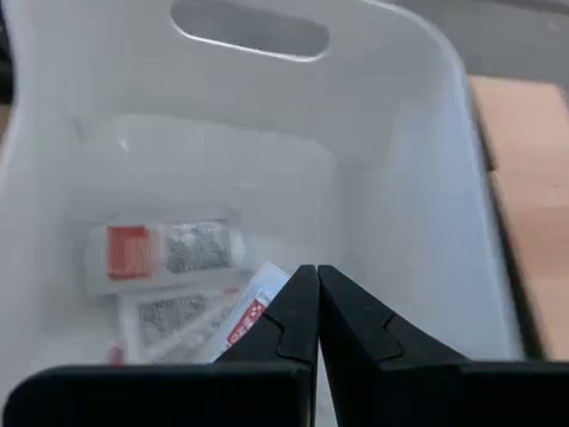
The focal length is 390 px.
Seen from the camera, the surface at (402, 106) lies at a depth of 6.3 in.
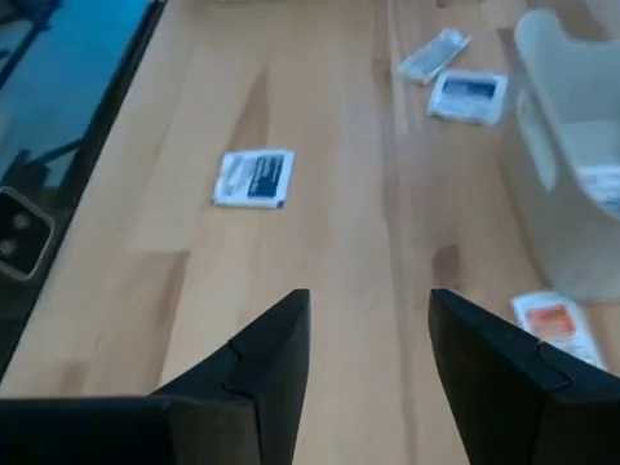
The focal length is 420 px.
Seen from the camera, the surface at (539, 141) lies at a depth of 7.4 in.
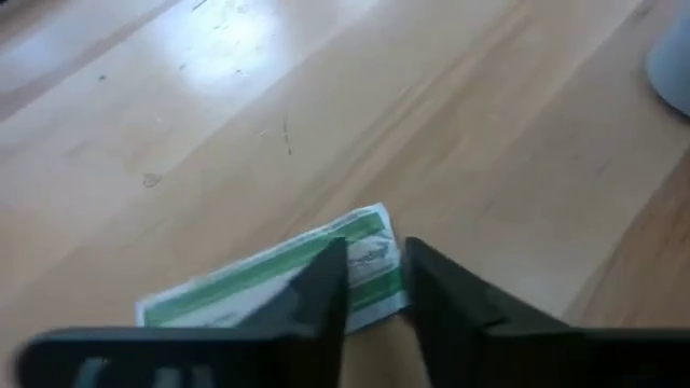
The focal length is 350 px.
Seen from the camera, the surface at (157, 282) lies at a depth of 4.6 in.
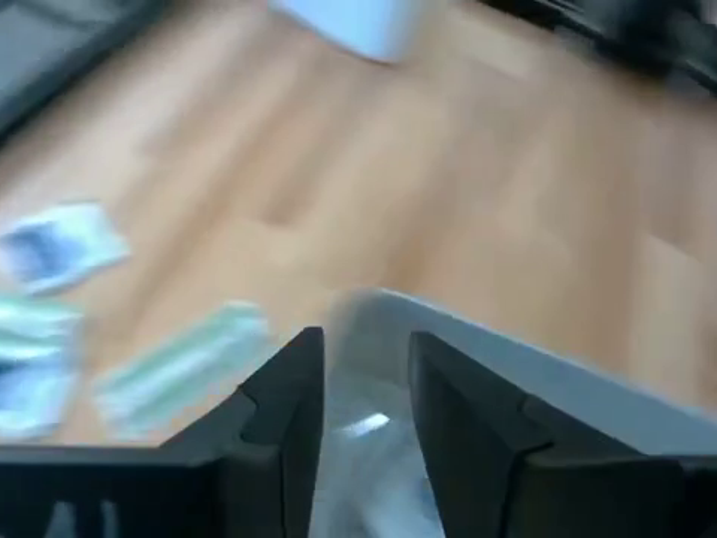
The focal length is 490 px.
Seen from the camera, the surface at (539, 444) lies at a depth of 2.4 in.
